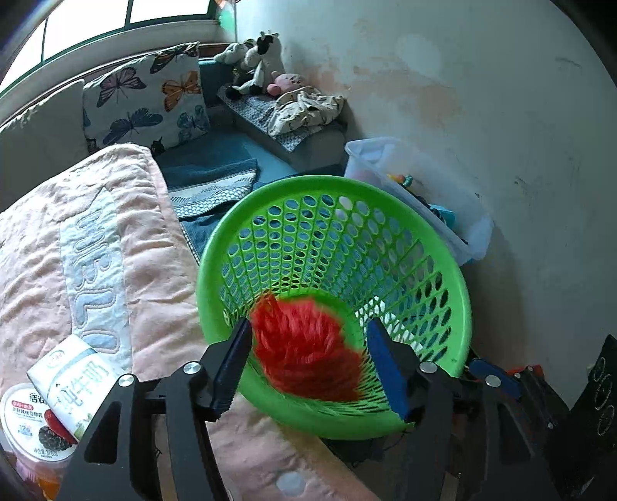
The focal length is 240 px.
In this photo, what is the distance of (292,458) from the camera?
13.3cm

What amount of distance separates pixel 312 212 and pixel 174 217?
0.172 meters

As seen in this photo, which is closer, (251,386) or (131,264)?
(251,386)

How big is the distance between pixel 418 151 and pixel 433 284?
0.630 meters

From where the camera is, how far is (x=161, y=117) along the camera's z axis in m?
0.704

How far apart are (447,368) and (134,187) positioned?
42.2 centimetres

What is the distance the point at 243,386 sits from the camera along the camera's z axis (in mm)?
137

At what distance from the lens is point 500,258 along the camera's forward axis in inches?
23.84

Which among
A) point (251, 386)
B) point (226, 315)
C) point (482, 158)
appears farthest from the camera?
point (482, 158)

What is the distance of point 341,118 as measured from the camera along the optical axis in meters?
0.842

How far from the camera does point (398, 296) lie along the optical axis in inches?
12.41

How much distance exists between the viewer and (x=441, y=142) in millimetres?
606

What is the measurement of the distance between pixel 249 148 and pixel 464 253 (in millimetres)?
876

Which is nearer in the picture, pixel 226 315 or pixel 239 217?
pixel 226 315

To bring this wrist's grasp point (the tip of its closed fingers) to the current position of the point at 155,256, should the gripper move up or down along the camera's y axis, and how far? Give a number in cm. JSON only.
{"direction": "up", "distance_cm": 4.1}

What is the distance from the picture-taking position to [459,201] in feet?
2.116

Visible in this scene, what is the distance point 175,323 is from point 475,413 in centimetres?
20.5

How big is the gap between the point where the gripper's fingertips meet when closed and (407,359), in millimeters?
62

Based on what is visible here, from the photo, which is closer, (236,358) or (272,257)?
(236,358)

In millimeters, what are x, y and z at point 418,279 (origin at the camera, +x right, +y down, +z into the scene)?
(142, 22, 280)

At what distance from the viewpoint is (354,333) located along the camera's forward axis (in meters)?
0.391

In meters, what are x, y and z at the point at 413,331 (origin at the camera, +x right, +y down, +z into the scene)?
(0.139, 0.090, 0.279)

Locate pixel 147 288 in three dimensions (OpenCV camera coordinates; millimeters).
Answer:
(-147, 24, 182)

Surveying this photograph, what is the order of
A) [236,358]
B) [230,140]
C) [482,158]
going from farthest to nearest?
[230,140] → [482,158] → [236,358]

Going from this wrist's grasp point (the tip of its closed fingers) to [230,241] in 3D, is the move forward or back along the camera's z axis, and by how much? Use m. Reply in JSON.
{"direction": "forward", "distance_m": 0.078}

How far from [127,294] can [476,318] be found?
103.6 cm

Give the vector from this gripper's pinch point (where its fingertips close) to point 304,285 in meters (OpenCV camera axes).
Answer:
(-0.005, 0.005, 0.283)
